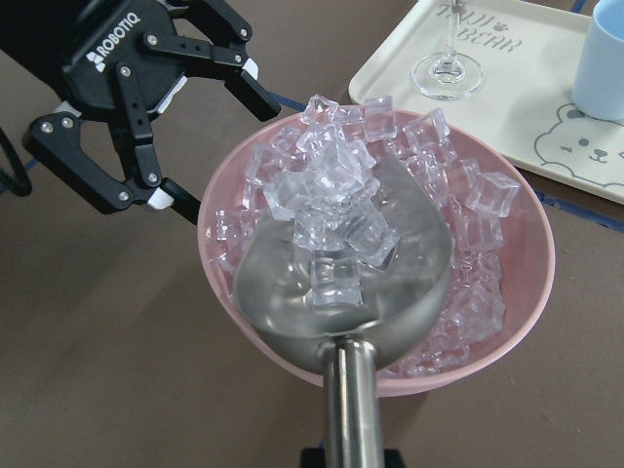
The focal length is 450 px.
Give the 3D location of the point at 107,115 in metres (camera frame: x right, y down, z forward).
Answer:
(-0.111, -0.063, 0.244)

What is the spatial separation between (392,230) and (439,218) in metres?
0.019

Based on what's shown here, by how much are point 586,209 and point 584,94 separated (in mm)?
116

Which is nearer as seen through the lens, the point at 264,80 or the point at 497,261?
the point at 497,261

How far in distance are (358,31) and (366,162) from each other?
36.7 cm

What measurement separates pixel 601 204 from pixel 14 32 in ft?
1.362

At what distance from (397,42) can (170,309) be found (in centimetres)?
36.9

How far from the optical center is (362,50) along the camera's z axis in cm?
50.6

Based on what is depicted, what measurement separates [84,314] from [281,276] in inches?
10.00

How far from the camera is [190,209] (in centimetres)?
27.7

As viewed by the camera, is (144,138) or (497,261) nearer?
(144,138)

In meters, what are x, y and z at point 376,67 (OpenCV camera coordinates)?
(0.068, -0.175, 0.480)

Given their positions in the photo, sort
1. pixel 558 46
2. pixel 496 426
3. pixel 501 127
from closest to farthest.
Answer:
pixel 496 426
pixel 501 127
pixel 558 46

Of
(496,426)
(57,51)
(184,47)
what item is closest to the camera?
(57,51)

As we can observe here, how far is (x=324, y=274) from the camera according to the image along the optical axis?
178 mm

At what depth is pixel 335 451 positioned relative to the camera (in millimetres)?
120

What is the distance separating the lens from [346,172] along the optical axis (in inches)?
8.57

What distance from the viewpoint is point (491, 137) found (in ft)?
1.356

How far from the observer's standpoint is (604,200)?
0.365 meters

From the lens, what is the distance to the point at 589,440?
10.79 inches

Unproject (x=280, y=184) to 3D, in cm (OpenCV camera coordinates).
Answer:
(-1.5, -2.1, 20.0)

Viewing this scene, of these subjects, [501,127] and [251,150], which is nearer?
[251,150]

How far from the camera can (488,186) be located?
11.06 inches
